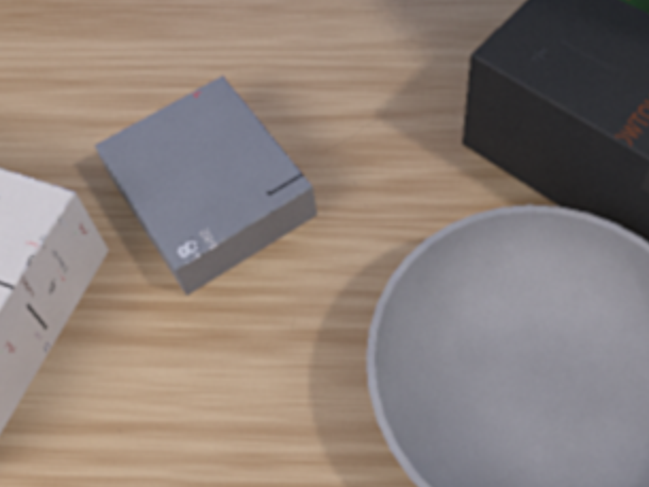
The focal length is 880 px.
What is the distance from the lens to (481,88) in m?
0.384

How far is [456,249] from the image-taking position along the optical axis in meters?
0.374

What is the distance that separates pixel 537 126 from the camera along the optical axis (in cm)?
37.6

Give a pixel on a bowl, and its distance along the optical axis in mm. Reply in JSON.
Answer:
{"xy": [550, 381], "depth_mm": 368}

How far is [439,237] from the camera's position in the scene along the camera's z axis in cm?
36.4

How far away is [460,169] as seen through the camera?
42.5 centimetres
